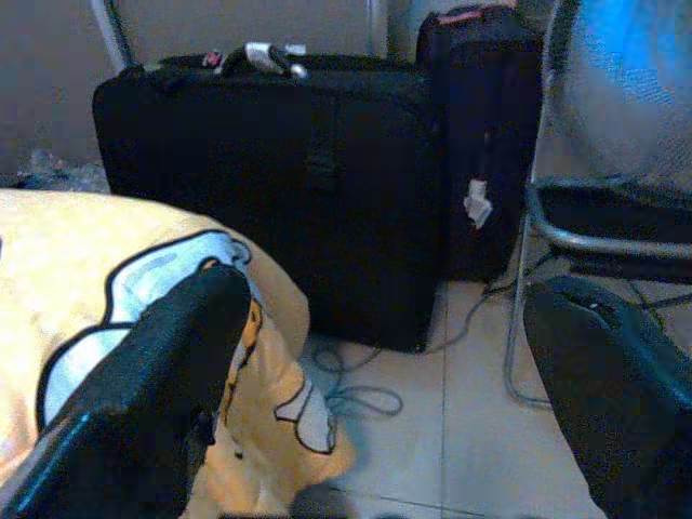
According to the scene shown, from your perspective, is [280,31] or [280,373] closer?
[280,373]

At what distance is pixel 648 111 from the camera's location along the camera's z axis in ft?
1.923

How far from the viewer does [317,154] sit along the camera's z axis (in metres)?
0.753

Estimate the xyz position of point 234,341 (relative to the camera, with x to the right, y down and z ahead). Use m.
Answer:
(-0.025, 0.018, 0.097)

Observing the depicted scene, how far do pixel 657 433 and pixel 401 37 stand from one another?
1.172 metres

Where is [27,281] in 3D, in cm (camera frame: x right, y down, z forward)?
(-24.6, 1.7, 33.5)

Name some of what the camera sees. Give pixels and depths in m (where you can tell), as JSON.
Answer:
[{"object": "yellow patterned blanket", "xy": [131, 270], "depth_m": 0.363}, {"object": "thin cable", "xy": [357, 395]}, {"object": "handle", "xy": [265, 56], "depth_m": 0.783}]

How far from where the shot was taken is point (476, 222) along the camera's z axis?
991 millimetres

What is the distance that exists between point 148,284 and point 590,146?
633 mm

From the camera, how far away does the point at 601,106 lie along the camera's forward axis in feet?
2.004

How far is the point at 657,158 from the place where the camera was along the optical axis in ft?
2.043

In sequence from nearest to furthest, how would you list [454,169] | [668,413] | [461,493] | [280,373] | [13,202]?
[668,413], [13,202], [280,373], [461,493], [454,169]

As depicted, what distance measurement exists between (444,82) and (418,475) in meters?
0.752

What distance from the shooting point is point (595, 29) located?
56.5cm

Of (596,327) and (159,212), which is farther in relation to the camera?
(159,212)

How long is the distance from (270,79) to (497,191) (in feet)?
1.785

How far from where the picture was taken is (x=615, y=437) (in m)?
0.072

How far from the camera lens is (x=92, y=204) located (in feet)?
1.394
